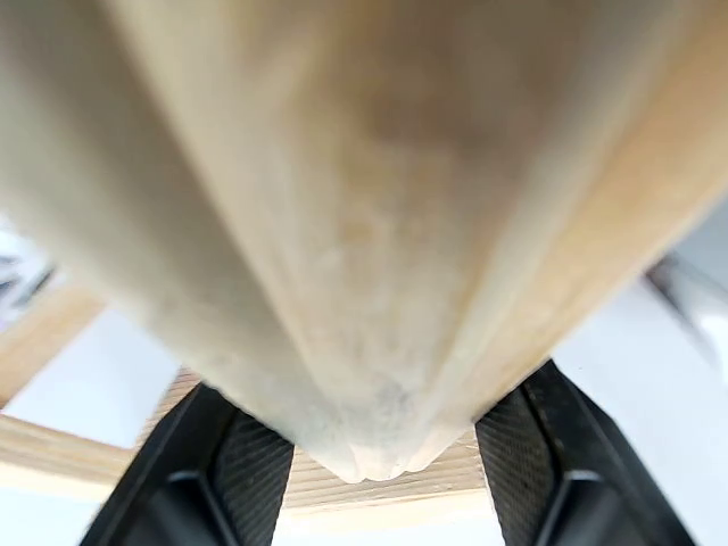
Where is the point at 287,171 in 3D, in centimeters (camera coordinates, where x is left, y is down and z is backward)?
(1.0, -1.5, -4.1)

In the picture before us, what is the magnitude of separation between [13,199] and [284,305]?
59 millimetres

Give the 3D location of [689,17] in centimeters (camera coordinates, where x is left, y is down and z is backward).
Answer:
(-3.3, -3.0, -3.5)

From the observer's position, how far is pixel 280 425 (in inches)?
2.72

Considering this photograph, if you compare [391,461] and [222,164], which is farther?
[391,461]

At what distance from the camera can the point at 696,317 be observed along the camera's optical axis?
0.682ft

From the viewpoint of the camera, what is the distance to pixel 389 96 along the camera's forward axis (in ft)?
0.123

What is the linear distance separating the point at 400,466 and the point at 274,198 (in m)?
0.077

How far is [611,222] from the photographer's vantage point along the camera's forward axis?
46 mm

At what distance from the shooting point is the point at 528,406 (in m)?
0.061

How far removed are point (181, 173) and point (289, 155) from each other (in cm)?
1.4

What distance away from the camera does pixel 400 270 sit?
0.156 feet

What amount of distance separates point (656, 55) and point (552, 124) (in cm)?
1.3

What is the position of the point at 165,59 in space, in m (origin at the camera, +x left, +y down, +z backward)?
(0.024, -0.027, -0.039)

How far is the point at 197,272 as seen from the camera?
49mm

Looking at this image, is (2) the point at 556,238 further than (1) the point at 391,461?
No

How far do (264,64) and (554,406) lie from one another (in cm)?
6.6

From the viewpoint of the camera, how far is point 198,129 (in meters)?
0.040

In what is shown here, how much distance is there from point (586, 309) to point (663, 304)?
0.225m

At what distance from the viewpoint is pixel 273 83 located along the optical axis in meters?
0.038
